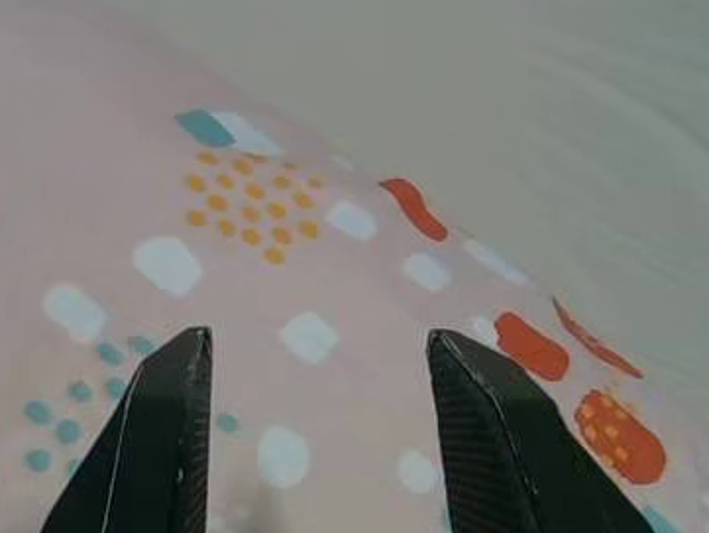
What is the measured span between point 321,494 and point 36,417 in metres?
0.078

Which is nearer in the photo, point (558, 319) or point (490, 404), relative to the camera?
point (490, 404)

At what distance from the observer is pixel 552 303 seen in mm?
299

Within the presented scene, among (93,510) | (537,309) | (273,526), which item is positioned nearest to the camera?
(93,510)

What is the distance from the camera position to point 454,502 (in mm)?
102

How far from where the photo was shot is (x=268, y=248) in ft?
0.833

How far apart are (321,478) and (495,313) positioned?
88 millimetres

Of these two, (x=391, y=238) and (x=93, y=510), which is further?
(x=391, y=238)

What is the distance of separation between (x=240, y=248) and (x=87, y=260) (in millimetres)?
48

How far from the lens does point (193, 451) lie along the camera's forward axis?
0.088 metres

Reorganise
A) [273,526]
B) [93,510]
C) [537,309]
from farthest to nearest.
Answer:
[537,309] → [273,526] → [93,510]

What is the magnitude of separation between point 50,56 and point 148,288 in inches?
4.91

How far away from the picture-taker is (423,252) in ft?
0.907

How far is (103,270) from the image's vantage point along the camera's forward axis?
0.761 feet

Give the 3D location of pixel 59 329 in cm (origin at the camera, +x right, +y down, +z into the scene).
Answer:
(-8.4, 1.8, 21.8)

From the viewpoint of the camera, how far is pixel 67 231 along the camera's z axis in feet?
0.786

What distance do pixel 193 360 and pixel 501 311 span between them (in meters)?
0.188

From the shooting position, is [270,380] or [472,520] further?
[270,380]

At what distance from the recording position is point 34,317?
0.720ft

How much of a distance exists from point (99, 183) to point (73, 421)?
0.279 ft

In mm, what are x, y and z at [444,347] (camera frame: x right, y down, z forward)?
(12, 11, 107)

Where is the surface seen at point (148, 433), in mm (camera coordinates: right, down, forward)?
(-22, 17, 82)

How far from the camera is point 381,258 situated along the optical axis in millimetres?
266
